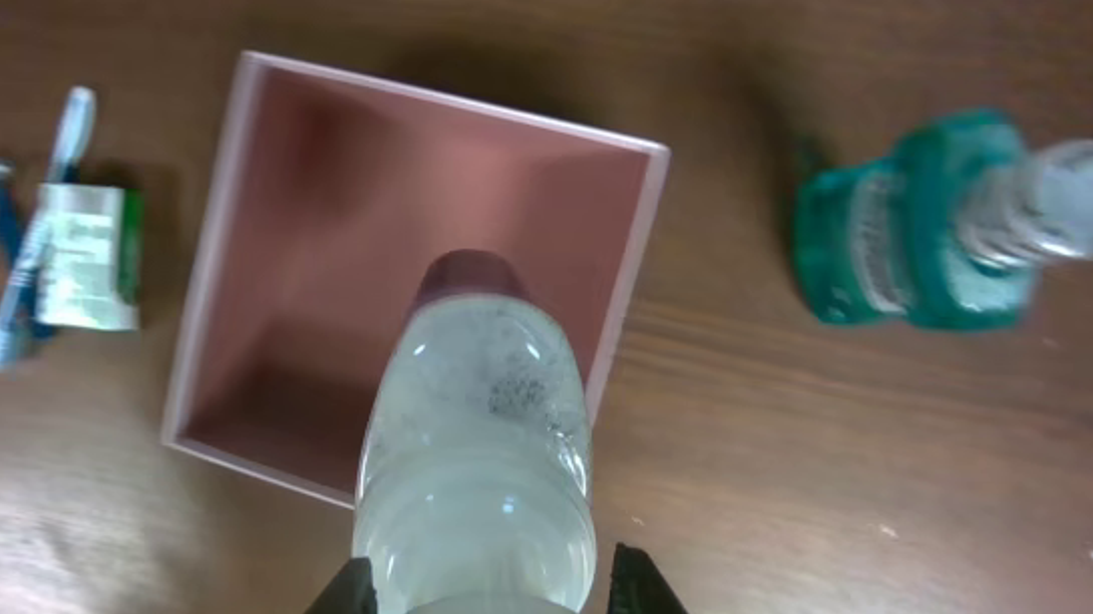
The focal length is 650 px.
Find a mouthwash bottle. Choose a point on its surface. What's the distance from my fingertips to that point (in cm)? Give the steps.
Where the fingertips would meet: pixel (458, 594), depth ≈ 9.5 cm
Mouthwash bottle: pixel (935, 225), depth ≈ 21.9 cm
Ahead = object depth - fingertip depth = 21.9 - 9.5 = 12.4 cm
Right of the fingertips ≈ 16.2 cm
Down from the fingertips ≈ -7.9 cm
Straight-line distance = √(ahead² + right² + down²) = √(12.4² + 16.2² + (-7.9)²) = 21.9 cm
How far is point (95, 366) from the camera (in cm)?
42.6
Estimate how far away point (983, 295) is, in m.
0.217
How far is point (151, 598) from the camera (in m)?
0.433
